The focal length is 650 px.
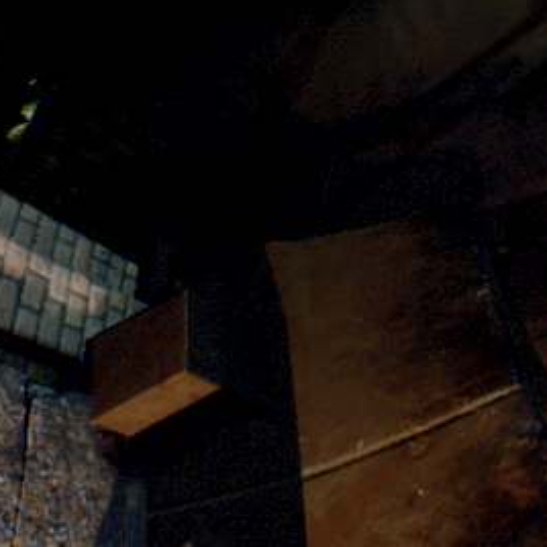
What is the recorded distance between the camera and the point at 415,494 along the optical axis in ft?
7.14

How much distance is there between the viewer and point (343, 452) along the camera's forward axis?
2.37 m

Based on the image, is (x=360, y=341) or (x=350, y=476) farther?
(x=360, y=341)

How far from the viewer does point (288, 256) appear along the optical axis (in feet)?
9.42

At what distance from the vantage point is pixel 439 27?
11.4 ft

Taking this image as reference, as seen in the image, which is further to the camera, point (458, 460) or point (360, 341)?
point (360, 341)

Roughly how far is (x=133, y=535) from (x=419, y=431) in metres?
0.98

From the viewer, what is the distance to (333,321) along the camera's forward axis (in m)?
2.63

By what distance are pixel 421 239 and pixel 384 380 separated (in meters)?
0.57

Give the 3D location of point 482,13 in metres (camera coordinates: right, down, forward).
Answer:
(1.16, -1.44, 3.31)

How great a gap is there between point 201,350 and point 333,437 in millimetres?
559

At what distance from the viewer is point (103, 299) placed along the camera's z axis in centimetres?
278

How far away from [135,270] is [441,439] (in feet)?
5.46

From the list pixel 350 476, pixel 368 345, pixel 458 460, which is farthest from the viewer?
pixel 368 345

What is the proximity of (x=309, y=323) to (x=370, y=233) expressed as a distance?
0.45 metres

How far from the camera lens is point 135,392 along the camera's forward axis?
7.63ft

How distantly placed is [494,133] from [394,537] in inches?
65.4

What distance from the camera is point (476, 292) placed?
2341mm

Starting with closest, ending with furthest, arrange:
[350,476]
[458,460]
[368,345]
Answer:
[458,460] → [350,476] → [368,345]

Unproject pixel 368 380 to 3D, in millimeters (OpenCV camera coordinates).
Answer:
(358, 368, 2442)

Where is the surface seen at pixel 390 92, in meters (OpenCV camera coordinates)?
(0.67, -1.02, 3.52)

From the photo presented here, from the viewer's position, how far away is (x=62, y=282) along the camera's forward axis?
2.64 m
